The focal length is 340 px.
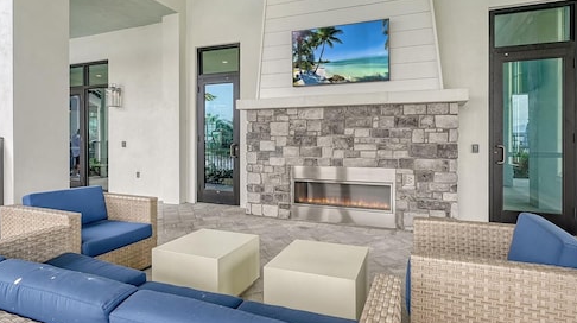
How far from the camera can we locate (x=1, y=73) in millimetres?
3494

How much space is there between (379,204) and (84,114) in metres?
6.19

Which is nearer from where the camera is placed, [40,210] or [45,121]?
[40,210]

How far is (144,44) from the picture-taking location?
251 inches

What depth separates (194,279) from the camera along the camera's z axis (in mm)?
2318

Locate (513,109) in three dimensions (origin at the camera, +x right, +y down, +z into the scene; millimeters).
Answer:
(2795, -647, 4195)

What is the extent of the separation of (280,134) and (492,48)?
2953 mm

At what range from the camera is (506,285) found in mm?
1459

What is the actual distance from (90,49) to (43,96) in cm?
382

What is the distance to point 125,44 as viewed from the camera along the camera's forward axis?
652 centimetres

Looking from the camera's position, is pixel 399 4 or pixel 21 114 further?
pixel 399 4

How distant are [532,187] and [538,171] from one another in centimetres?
20

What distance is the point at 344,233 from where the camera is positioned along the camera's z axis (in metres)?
4.21

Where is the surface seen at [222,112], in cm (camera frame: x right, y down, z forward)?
(-116, -87, 595)

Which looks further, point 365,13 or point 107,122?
point 107,122

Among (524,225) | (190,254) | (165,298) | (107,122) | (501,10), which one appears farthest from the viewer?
(107,122)

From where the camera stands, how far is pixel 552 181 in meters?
4.13

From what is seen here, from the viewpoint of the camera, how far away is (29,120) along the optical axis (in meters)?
3.60

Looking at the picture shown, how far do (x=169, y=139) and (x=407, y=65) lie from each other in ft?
13.5

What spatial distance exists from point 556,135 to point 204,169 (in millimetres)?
5141

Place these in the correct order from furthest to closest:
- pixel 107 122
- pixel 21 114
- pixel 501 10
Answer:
pixel 107 122, pixel 501 10, pixel 21 114

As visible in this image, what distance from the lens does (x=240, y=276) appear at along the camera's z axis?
2.50 metres

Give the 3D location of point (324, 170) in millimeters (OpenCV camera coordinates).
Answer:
(497, 116, 4700)
